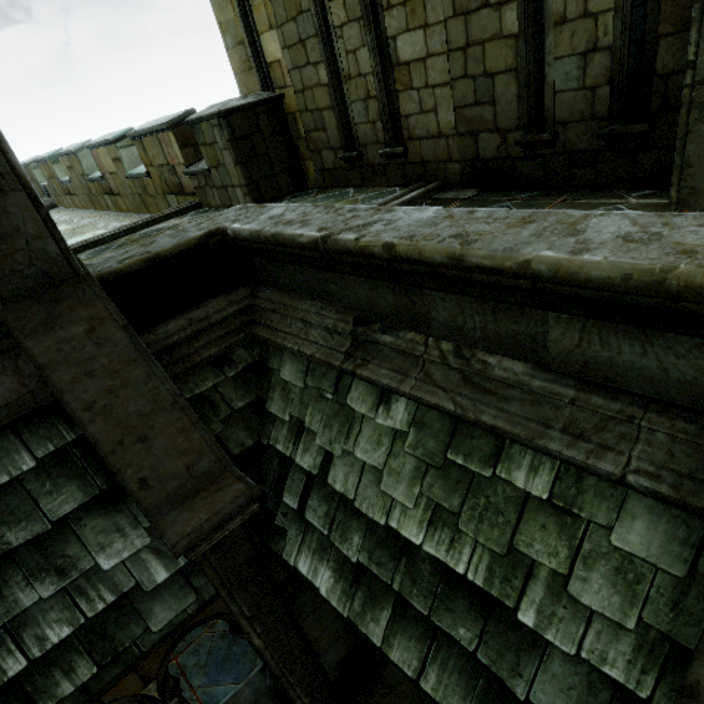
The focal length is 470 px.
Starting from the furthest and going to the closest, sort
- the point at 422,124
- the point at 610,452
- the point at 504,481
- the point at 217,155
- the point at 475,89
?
the point at 217,155
the point at 422,124
the point at 475,89
the point at 504,481
the point at 610,452

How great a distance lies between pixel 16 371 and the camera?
13.0ft

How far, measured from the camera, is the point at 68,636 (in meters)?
3.44

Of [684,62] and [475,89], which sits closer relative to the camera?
[684,62]

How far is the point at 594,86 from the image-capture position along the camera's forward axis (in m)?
4.77

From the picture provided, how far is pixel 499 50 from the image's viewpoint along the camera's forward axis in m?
5.32

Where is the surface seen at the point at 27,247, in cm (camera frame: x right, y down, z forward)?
(-239, -75, 369)

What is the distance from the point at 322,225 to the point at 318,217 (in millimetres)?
291

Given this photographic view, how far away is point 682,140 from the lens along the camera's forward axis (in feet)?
12.8

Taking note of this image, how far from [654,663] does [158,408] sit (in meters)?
3.48

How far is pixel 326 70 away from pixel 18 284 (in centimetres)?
556

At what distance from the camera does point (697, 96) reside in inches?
147

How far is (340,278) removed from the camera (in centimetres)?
390

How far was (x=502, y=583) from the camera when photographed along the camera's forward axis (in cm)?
254

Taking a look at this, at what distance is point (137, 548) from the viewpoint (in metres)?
3.81

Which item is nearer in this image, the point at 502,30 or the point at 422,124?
the point at 502,30

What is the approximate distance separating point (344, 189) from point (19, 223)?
534 cm

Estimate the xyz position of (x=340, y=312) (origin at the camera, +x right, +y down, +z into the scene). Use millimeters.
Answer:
(-89, -311, 3959)

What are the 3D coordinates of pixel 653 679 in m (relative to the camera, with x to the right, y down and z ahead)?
(1.36, 1.49, 1.96)

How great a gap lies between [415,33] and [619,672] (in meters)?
6.63

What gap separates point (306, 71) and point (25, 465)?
6.75 metres

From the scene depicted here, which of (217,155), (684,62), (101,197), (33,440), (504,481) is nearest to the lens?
(504,481)

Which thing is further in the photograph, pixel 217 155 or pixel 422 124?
pixel 217 155
